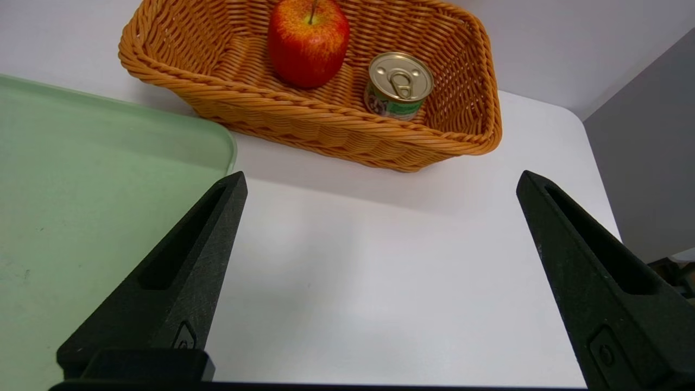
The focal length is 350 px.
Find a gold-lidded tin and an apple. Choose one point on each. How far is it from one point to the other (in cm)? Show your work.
Gold-lidded tin: at (402, 80), depth ≈ 35.1 cm
Apple: at (307, 26), depth ≈ 31.2 cm
Difference across the image ≈ 9.6 cm
Depth difference = 35.1 - 31.2 = 3.9 cm
Distance = sqrt(difference across the image^2 + depth difference^2) = sqrt(9.6^2 + 3.9^2) = 10.4 cm
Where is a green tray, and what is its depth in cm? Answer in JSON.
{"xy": [112, 163], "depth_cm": 28.8}
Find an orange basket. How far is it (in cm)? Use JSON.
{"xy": [191, 48], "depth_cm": 31.7}
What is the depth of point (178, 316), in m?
0.071
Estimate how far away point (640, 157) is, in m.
0.618
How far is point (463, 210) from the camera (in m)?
0.347
